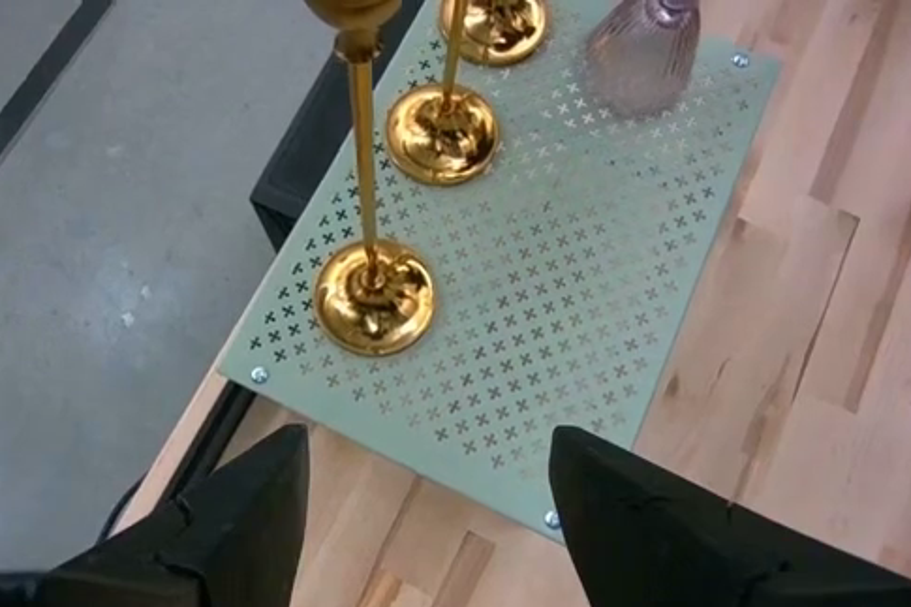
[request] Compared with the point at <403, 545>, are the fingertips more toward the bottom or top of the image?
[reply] The fingertips are closer to the top edge than the point at <403, 545>.
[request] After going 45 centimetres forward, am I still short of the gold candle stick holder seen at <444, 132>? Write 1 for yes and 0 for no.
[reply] 0
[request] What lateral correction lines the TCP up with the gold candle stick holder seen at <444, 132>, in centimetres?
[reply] It's 2.7 centimetres right.
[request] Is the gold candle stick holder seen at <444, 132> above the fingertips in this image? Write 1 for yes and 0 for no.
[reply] 1.
